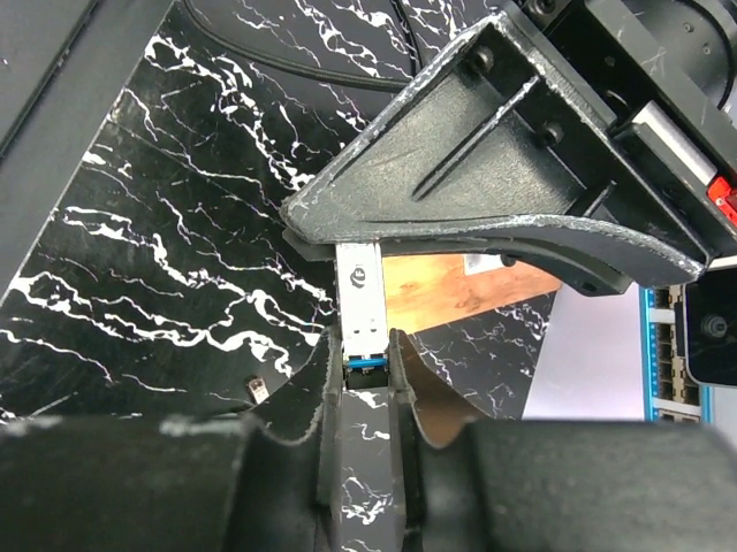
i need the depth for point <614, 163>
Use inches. approx. 5.1 in
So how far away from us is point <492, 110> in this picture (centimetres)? approx. 13.6 cm
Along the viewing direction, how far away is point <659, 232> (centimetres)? approx. 13.5 cm
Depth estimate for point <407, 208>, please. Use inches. approx. 5.1 in
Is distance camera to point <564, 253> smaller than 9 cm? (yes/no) no
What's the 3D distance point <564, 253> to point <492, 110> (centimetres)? approx. 5.6 cm
